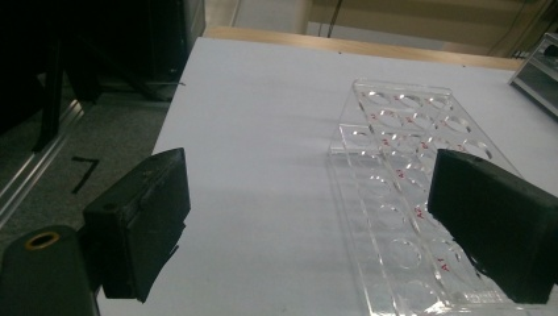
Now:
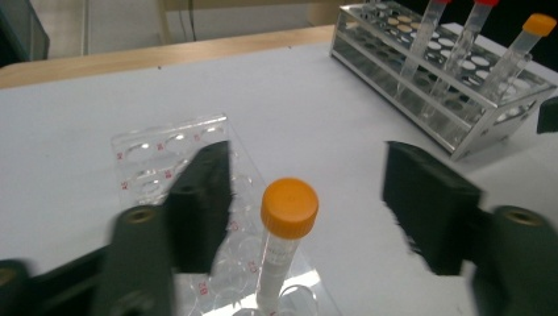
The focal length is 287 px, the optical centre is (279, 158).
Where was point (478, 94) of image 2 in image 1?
out of view
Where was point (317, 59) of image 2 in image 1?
[496, 84]
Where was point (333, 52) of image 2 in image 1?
[516, 80]
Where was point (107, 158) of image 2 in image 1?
[300, 109]
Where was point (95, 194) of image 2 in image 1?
[292, 132]
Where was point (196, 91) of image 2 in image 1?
[374, 79]
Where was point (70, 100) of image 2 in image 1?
[270, 58]
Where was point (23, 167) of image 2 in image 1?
[237, 96]
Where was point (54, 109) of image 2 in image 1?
[258, 62]
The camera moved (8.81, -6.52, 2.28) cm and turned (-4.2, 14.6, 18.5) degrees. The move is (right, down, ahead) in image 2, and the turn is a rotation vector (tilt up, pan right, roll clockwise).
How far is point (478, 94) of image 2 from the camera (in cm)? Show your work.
Match in image 1: out of view, so can't triangulate
Depth by eye: about 26.3 cm
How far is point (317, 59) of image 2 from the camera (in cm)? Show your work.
Match in image 1: (496, 84)
Lens distortion: small
Without the rotation = (496, 84) rotated by (4.2, -14.6, -18.5) degrees = (371, 24)
Shift in x = 371 - 317 = 54 px
Pixels from centre = 371 - 279 = 92 px
Depth = (focal length * move right - pixels from centre * move ahead) / shift = (287 * 8.81 - 92 * 2.28) / 54 = (2528.47 - 209.76) / 54 = 2318.71 / 54 = 42.9 cm
